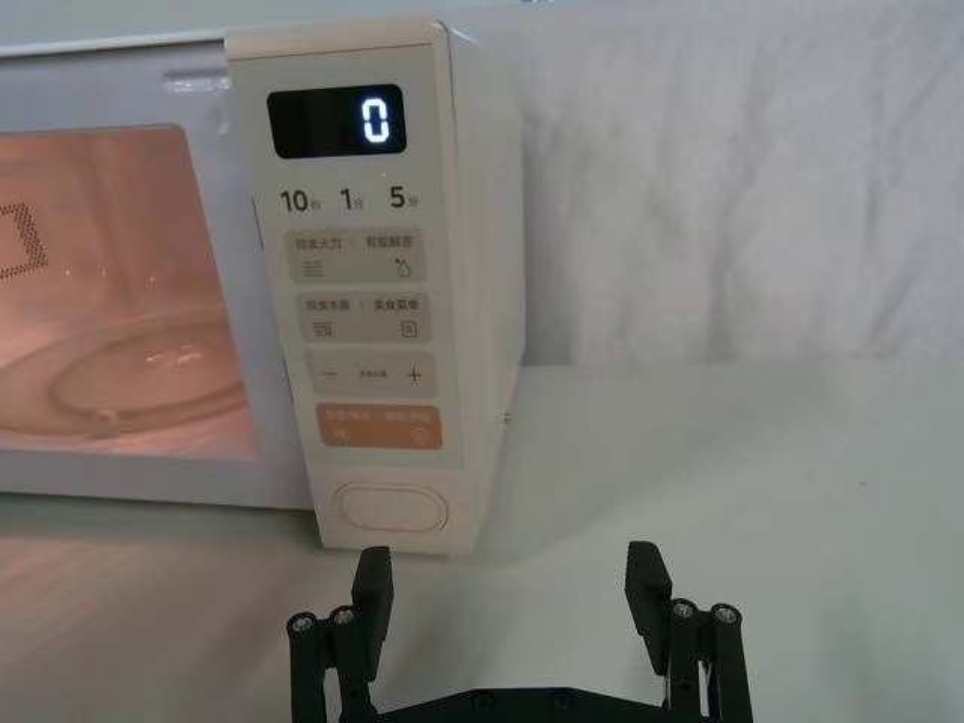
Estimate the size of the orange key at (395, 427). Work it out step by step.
Real span: about 5.7 cm
Endpoints: (320, 427), (440, 427)
Span in the image = 440 - 320 = 120 px
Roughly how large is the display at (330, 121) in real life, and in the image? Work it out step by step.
Real span: about 5.2 cm
Endpoints: (270, 126), (403, 117)
Span in the image = sqrt((403 - 270)^2 + (126 - 117)^2) = 133 px
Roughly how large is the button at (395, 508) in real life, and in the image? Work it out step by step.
Real span: about 5.5 cm
Endpoints: (339, 508), (448, 508)
Span in the image = 448 - 339 = 109 px
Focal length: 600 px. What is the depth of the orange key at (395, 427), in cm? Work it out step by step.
Distance = focal length * real span / span in the image = 600 * 5.7 / 120 = 28.5 cm
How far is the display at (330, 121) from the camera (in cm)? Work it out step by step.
Distance = focal length * real span / span in the image = 600 * 5.2 / 133 = 23.5 cm
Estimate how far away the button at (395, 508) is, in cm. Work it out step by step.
Distance = focal length * real span / span in the image = 600 * 5.5 / 109 = 30.3 cm
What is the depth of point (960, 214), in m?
0.51
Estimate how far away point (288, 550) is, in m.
0.32
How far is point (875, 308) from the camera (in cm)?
55.2
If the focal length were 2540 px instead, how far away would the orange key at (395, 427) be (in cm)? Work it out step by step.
Distance = focal length * real span / span in the image = 2540 * 5.7 / 120 = 120.7 cm
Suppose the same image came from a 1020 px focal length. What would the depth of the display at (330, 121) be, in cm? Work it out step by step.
Distance = focal length * real span / span in the image = 1020 * 5.2 / 133 = 39.9 cm
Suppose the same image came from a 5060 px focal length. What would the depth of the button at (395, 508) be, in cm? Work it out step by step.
Distance = focal length * real span / span in the image = 5060 * 5.5 / 109 = 255.3 cm
